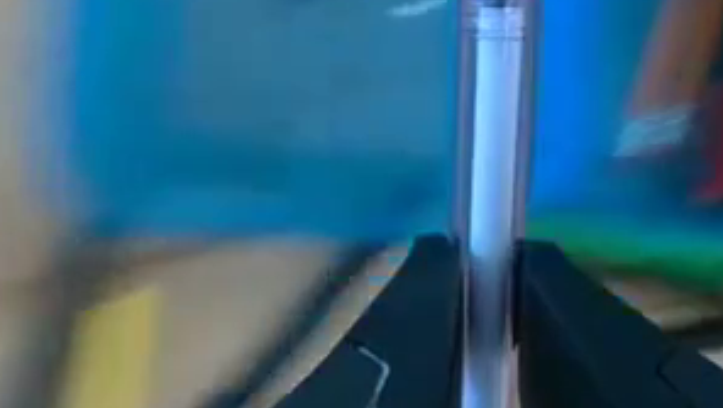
The depth at point x=572, y=357 is 72 mm.
In camera coordinates, point x=235, y=10 has a depth of 251 mm.
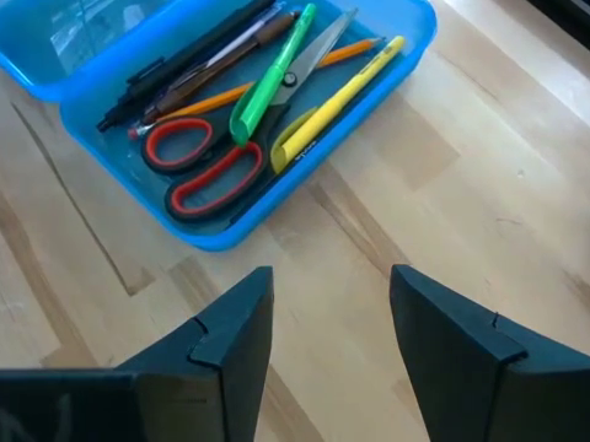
The depth at point x=475, y=260 is 238 mm.
In camera coordinates, point x=400, y=259 has a depth of 239 mm.
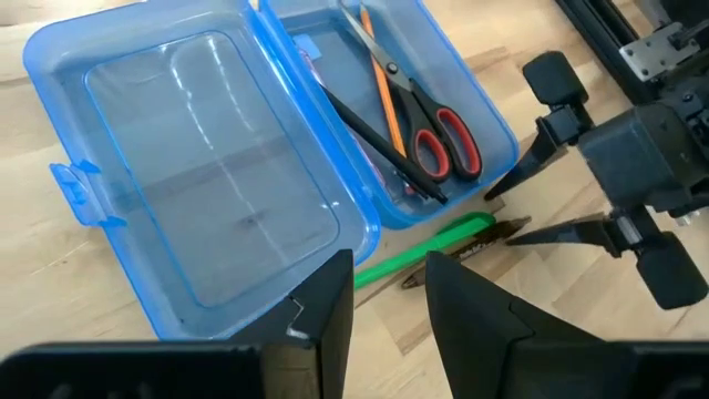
The depth at point x=202, y=153 is 258 mm.
In camera coordinates, point x=38, y=204 has a depth of 212 mm.
